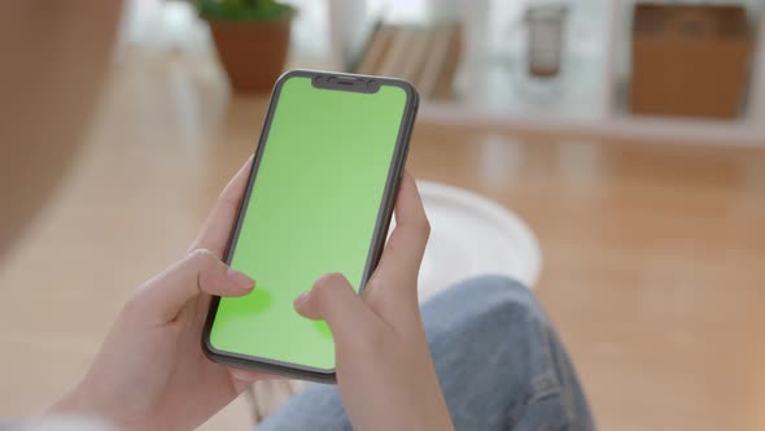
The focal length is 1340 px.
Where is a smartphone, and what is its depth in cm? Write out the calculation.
Location: (311, 216)
Endpoints: (252, 369), (363, 75)
Apparent span = sqrt((363 - 252)^2 + (369 - 75)^2) = 314 px
True span: about 14.8 cm
Depth = focal length * true span / apparent span = 1340 * 14.8 / 314 = 63.2 cm
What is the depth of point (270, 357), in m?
0.62
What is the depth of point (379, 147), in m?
0.63
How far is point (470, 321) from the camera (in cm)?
69.8
